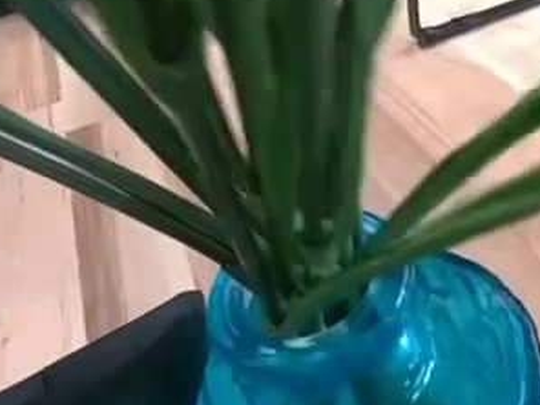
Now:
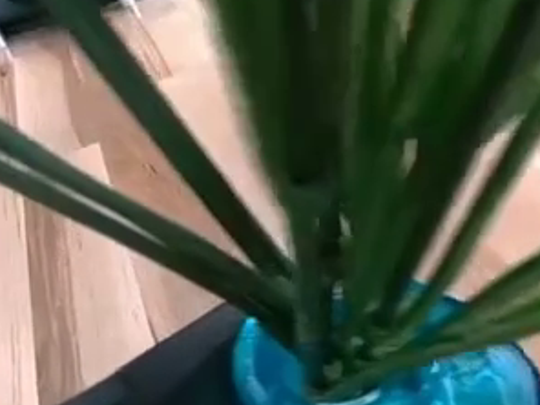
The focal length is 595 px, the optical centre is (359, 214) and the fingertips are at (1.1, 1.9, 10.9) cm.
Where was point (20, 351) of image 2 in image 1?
[69, 306]
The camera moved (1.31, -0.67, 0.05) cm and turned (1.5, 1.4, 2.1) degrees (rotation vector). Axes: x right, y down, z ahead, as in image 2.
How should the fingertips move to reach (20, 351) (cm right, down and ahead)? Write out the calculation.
Same point in image 1: (69, 306)
Lens distortion: small
Without the rotation = (69, 306) rotated by (-1.5, -1.4, -2.1) degrees = (53, 334)
Parallax in x = 53 − 20 = 33 px
Pixels from centre = 53 − 359 = -306 px
Depth = (focal length × move right − pixels from centre × move ahead) ÷ parallax = (595 × 1.31 − (-306) × 0.05) ÷ 33 = (779.45 − (-15.3)) ÷ 33 = 794.75 ÷ 33 = 24.1 cm
Right of the camera ≈ -13.9 cm
Down from the camera ≈ 5.6 cm
Offset = (right, down, depth) − fingertips = (-13.9, 5.6, 24.1) − (1.1, 1.9, 10.9) = (-15.0, 3.7, 13.2) cm
Between the fingers? no
